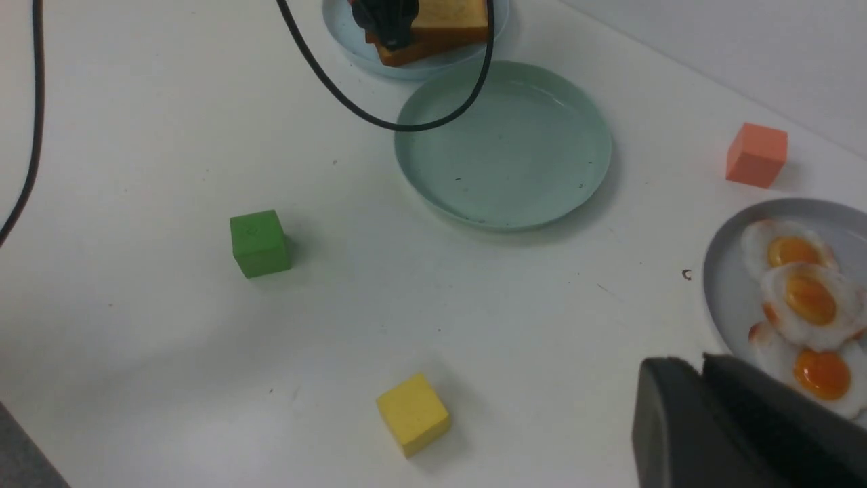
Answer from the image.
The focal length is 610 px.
What's the minimum gripper opening that fits around the green cube at column 260, row 251?
(A) 6.7 cm (B) 11.5 cm (C) 3.8 cm
(C)
From this photo, how wide is the yellow cube at column 414, row 412?
(A) 25.9 cm (B) 13.5 cm (C) 7.0 cm (D) 3.6 cm
(D)
Say how far the plate at column 504, row 168 is from the yellow cube at column 414, row 412.
(A) 38.2 cm (B) 23.7 cm
(B)
